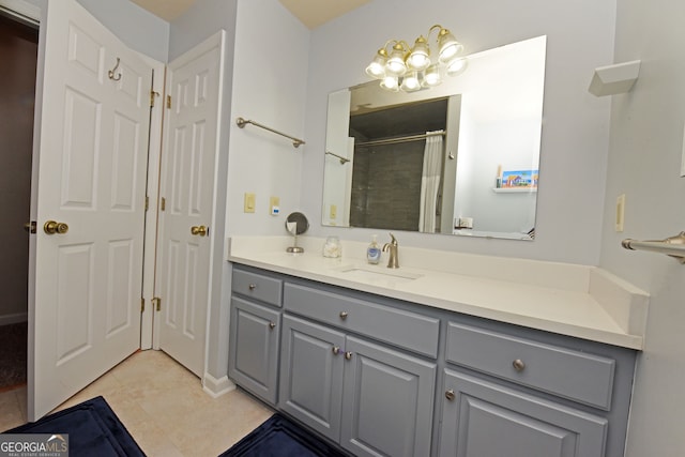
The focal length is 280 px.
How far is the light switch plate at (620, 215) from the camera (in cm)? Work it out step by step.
Endpoints: (621, 194), (619, 231)
Real span ≈ 12.6 cm
Apparent span = √((621 − 619)² + (231 − 194)²) = 37 px
Depth = focal length × real span / apparent span = 280 × 12.6 / 37 = 95.4 cm
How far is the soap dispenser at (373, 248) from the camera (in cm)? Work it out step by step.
Endpoints: (376, 236), (371, 264)
Real span ≈ 16.9 cm
Apparent span = √((376 − 371)² + (264 − 236)²) = 28 px
Depth = focal length × real span / apparent span = 280 × 16.9 / 28 = 169.0 cm
